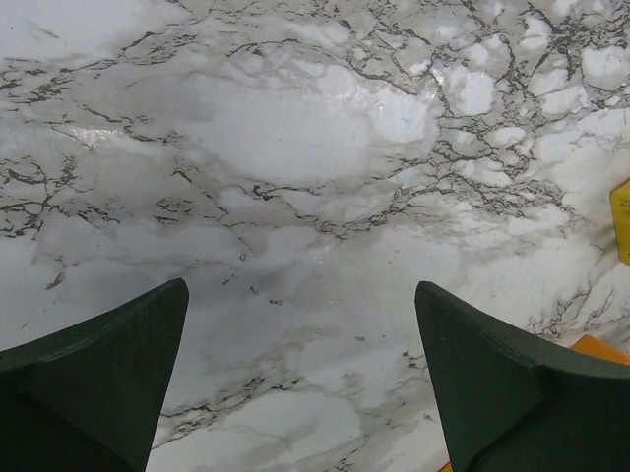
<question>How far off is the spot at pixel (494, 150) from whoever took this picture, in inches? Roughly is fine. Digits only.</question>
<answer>8</answer>
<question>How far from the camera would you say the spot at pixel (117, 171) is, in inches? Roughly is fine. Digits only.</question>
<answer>6</answer>
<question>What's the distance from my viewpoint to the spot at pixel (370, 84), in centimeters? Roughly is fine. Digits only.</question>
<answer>17</answer>
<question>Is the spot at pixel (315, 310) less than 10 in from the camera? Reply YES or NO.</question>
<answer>YES</answer>
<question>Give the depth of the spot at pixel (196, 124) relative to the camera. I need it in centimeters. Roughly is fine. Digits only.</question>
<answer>15</answer>
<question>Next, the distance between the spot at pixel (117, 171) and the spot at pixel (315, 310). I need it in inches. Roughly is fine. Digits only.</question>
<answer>4</answer>
